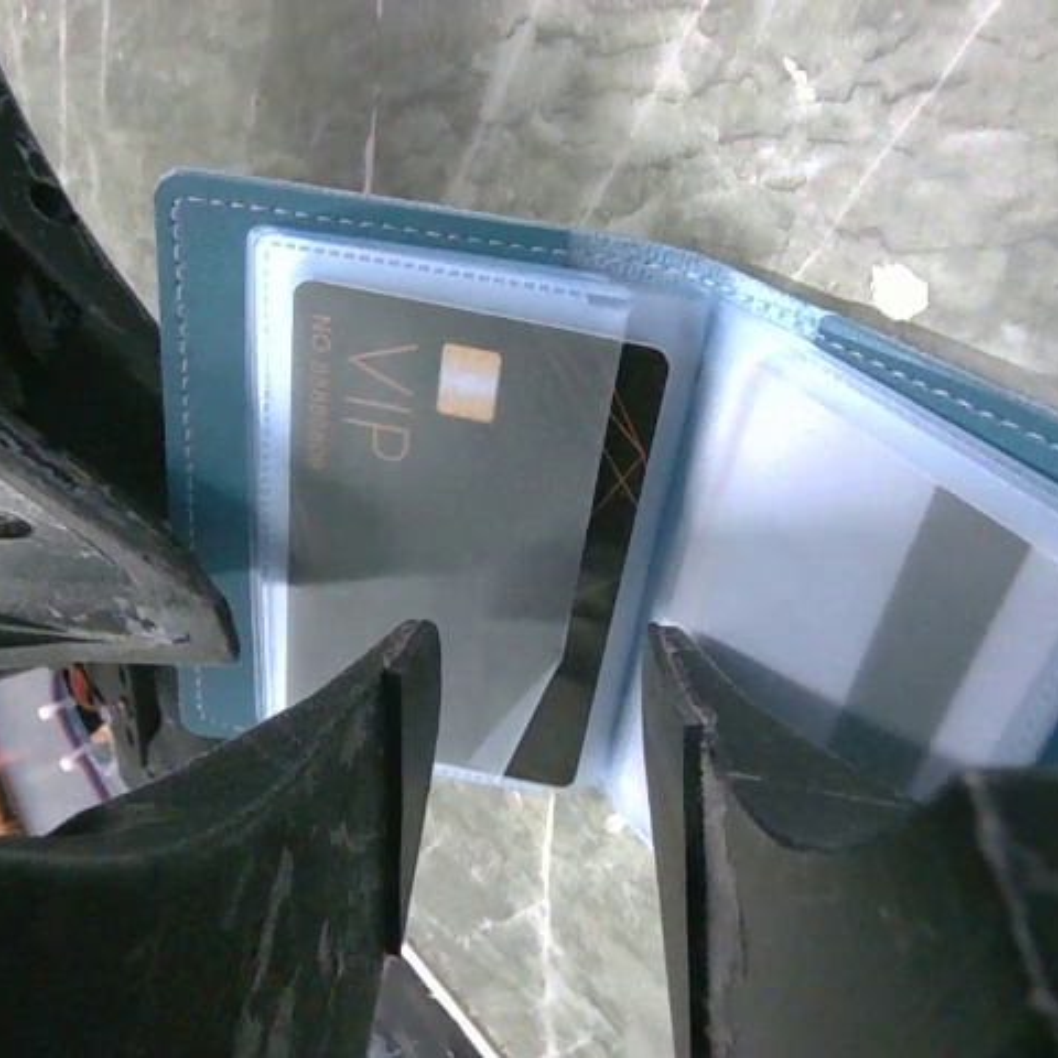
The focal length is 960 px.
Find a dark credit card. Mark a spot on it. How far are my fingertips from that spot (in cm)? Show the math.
Where the fingertips would meet: pixel (540, 644), depth ≈ 14.9 cm
Dark credit card: pixel (472, 413), depth ≈ 14.2 cm
Forward = object depth − fingertip depth = 14.2 − 14.9 = -0.7 cm
Right of the fingertips ≈ -1.0 cm
Down from the fingertips ≈ -3.5 cm
Distance = √(forward² + right² + down²) = √((-0.7)² + (-1.0)² + (-3.5)²) = 3.7 cm
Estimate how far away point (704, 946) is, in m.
0.081
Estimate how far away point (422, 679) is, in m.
0.133
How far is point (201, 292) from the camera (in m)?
0.141
